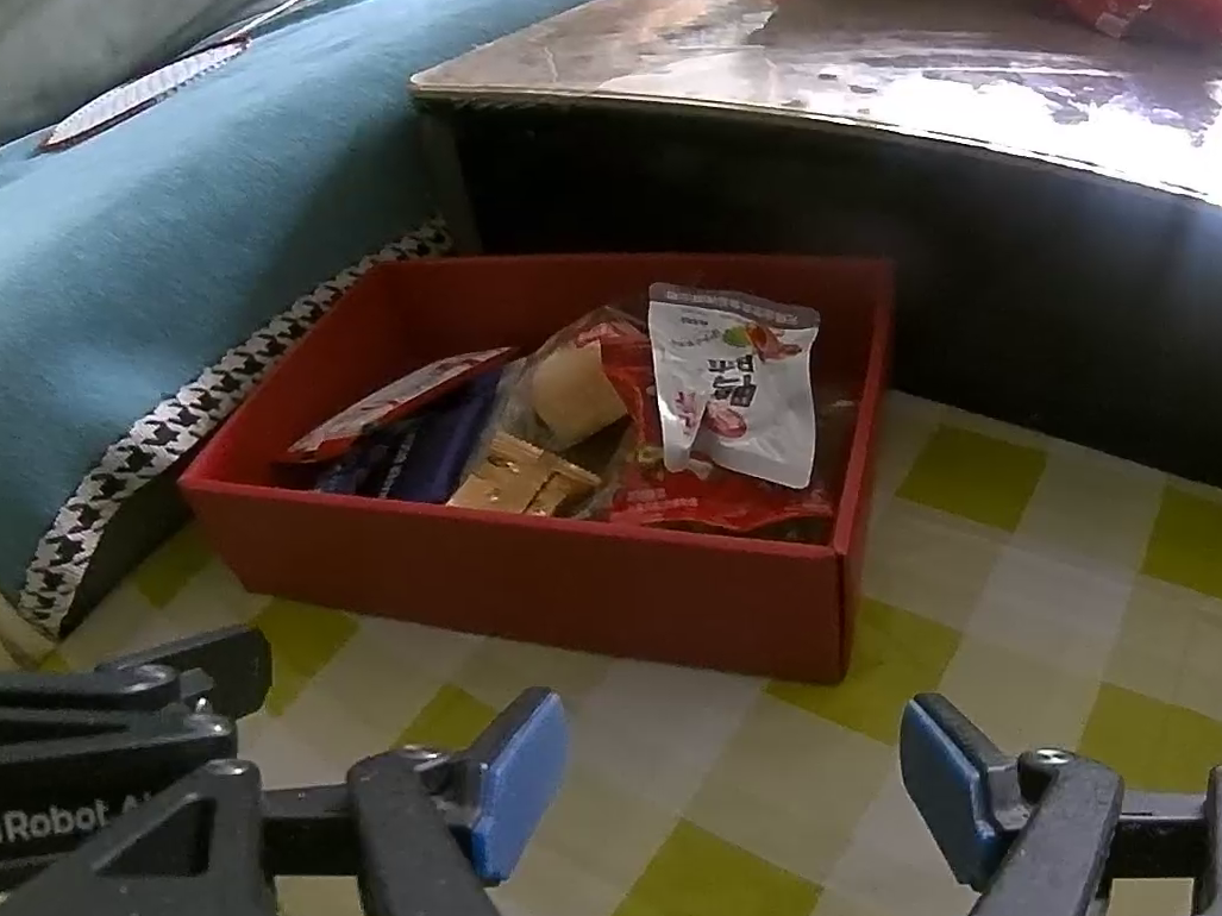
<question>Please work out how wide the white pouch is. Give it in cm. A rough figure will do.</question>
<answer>Best guess: 6 centimetres.</answer>
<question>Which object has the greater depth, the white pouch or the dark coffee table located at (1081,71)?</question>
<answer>Looks like the dark coffee table.</answer>
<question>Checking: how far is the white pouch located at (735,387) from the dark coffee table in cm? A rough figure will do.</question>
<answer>It's about 25 centimetres.</answer>
